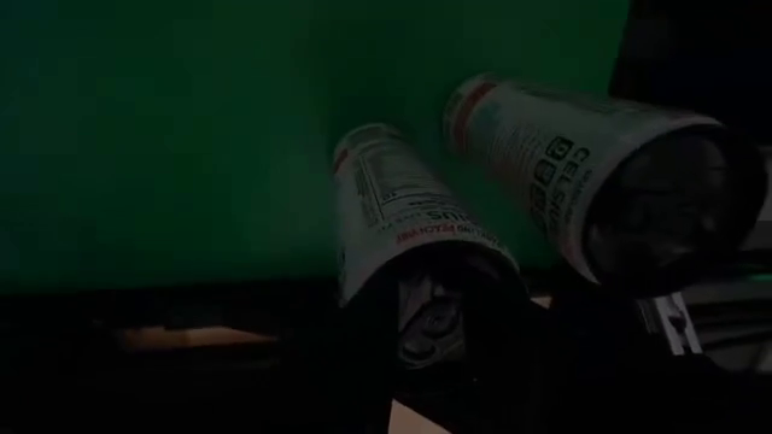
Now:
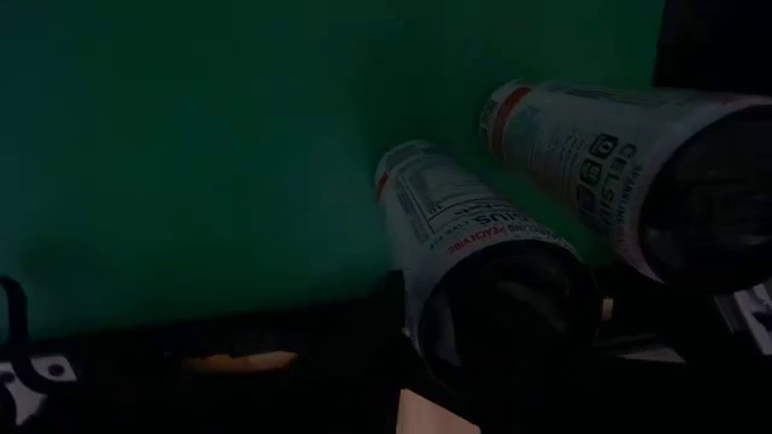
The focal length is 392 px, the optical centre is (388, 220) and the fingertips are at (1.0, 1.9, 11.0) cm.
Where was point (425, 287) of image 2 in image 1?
[367, 268]
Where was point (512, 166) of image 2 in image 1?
[471, 160]
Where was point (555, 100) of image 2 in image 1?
[517, 99]
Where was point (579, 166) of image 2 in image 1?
[534, 166]
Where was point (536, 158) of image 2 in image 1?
[494, 153]
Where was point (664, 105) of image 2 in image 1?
[618, 115]
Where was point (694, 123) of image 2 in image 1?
[643, 135]
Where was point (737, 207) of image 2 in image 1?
[670, 218]
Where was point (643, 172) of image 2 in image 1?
[593, 177]
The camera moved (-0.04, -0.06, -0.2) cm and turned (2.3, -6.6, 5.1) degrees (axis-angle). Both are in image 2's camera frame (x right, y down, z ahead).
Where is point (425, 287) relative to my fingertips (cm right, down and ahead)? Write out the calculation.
Match in image 1: (367, 268)
Lens distortion: small
With the camera's turn undone = (367, 268) rotated by (-2.3, 6.6, -5.1) degrees = (417, 284)
Shift in x = 417 - 425 = -8 px, too small to triangulate
Depth by eye ≈ 10.4 cm
Right of the camera = (x - centre x) · depth / focal length = (425 - 388) · 10.4 / 392 = 1.0 cm
Down from the camera = (y - centre y) · depth / focal length = (287 - 220) · 10.4 / 392 = 1.8 cm
Offset = (right, down, depth) - fingertips = (1.0, 1.8, 10.4) - (1.0, 1.9, 11.0) = (0.0, -0.1, -0.6) cm
Between the fingers? yes
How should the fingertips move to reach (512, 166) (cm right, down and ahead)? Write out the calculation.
Match in image 1: (471, 160)
Lens distortion: small
With the camera's turn undone = (471, 160) rotated by (-2.3, 6.6, -5.1) degrees = (514, 165)
Shift in x = 514 - 512 = 2 px, too small to triangulate
Depth by eye ≈ 19.7 cm
Right of the camera = (x - centre x) · depth / focal length = (512 - 388) · 19.7 / 392 = 6.2 cm
Down from the camera = (y - centre y) · depth / focal length = (166 - 220) · 19.7 / 392 = -2.7 cm
Offset = (right, down, depth) - fingertips = (6.2, -2.7, 19.7) - (1.0, 1.9, 11.0) = (5.2, -4.6, 8.7) cm
Between the fingers? no
